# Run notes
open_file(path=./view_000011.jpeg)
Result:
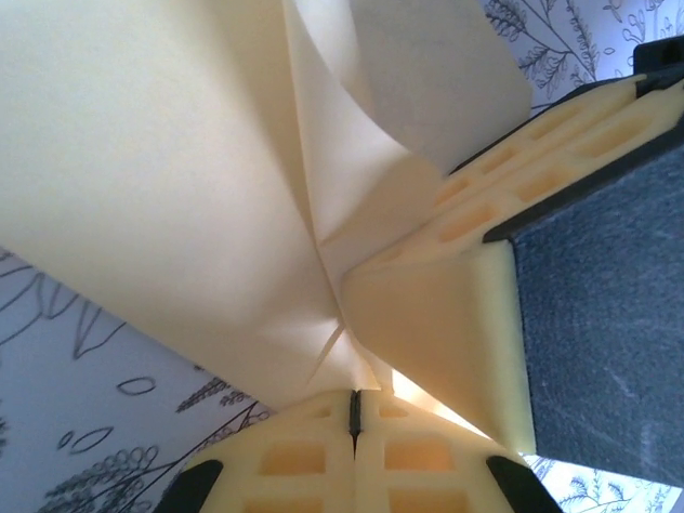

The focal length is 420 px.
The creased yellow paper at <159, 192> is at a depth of 7 centimeters.
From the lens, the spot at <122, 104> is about 6 centimeters away.
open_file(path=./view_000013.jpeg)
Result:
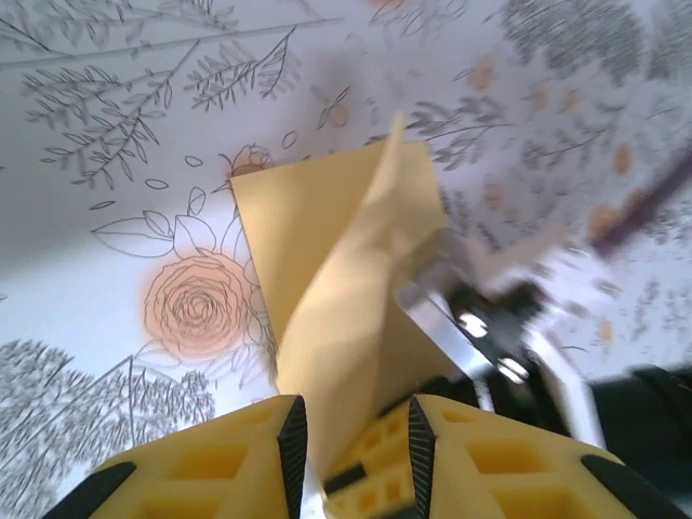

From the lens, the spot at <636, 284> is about 30 centimeters away.
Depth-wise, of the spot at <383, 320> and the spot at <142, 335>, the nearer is the spot at <142, 335>.
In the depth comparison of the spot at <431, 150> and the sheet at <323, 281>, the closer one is the sheet at <323, 281>.
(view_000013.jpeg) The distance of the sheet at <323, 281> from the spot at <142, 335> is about 7 centimeters.
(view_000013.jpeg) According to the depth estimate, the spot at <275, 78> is 17 centimeters from the camera.
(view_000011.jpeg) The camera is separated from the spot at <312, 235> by 8 centimeters.
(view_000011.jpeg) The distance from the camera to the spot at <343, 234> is 8 centimeters.
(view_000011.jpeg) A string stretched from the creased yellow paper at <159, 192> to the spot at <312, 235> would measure 3 centimeters.
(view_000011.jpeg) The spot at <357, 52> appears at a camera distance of 8 centimeters.
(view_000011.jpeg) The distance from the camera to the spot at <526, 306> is 5 centimeters.
